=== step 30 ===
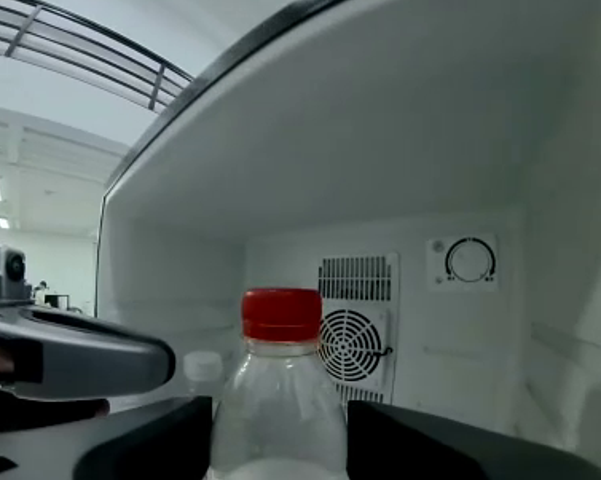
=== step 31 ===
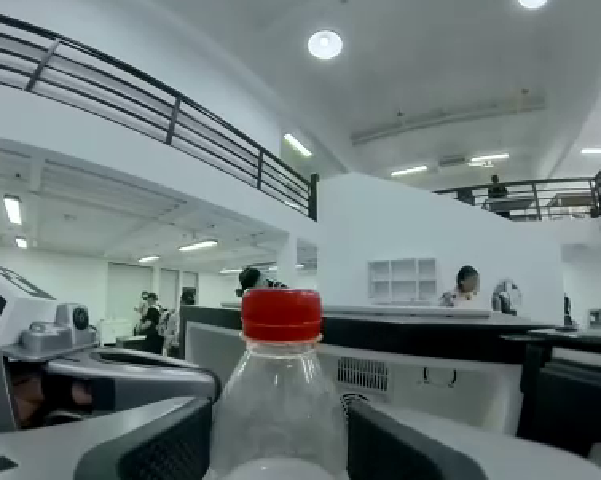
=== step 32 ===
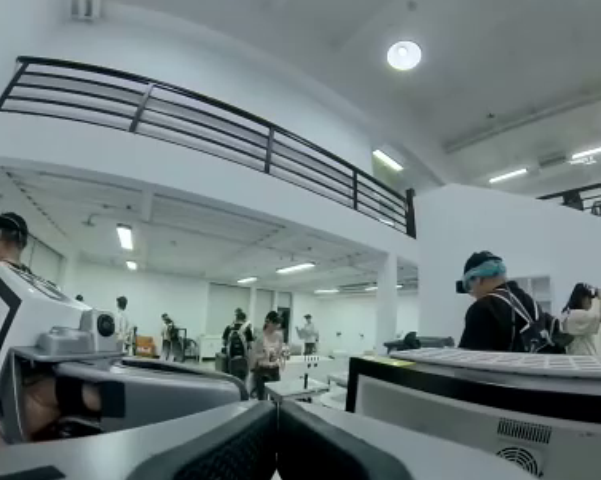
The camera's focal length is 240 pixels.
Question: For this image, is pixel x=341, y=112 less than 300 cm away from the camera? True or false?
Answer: false

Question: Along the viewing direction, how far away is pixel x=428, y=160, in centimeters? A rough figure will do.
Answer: 576 cm

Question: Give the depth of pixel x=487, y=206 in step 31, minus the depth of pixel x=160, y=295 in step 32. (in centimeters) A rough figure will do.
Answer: -118 cm

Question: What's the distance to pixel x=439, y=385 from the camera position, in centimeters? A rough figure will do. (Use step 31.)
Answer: 28 cm

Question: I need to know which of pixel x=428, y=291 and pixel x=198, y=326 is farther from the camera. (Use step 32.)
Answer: pixel x=198, y=326

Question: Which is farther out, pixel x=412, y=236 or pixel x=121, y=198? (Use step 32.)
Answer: pixel x=412, y=236

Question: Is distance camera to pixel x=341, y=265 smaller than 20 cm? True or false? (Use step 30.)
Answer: false

